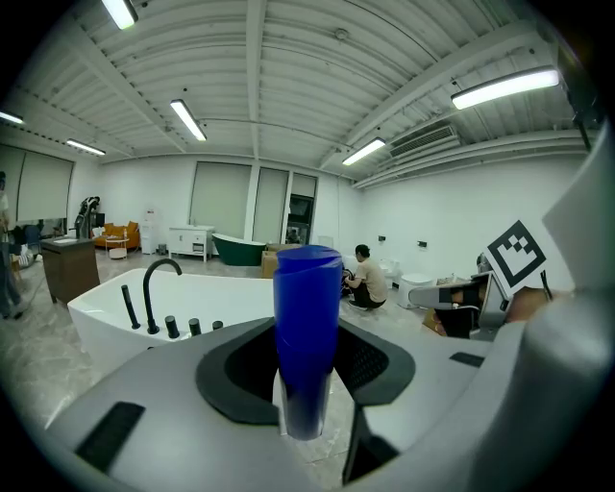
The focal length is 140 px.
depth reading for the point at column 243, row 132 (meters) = 2.37
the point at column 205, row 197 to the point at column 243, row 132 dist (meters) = 1.93
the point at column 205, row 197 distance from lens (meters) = 3.28
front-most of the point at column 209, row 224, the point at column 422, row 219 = point at column 422, row 219
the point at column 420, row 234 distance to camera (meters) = 2.42
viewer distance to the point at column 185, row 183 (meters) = 2.99
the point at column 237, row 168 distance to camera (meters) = 3.38
